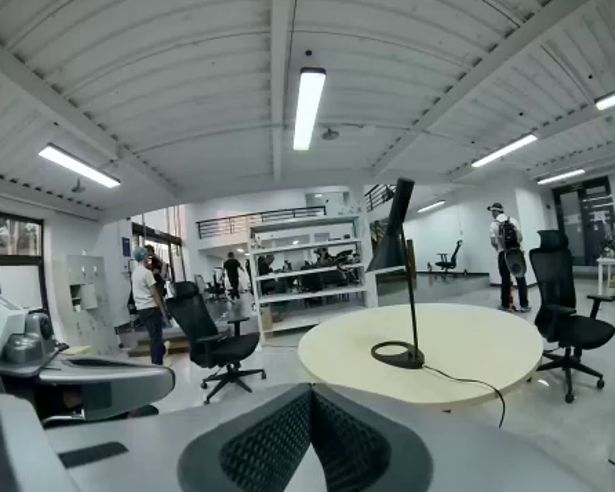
distance from camera to the point at (382, 134)? (Unit: meters) Leave out the unit. 3.12
Where along the depth axis is the point at (415, 163), counting from the camera? (Unit: meters) Leave out the unit. 4.23
Is it more than 2 m from the camera to the point at (462, 144)? Yes or no? yes
Distance of the point at (324, 172) relative to the point at (415, 163)? (Unit: meters) Leave out the unit. 2.02
Work out which of the point at (324, 172) and the point at (356, 109) is closer to the camera. point at (356, 109)
Report the point-to-point distance between the point at (462, 144) and the point at (356, 109). (Unit: meters) Leave out the unit. 2.35
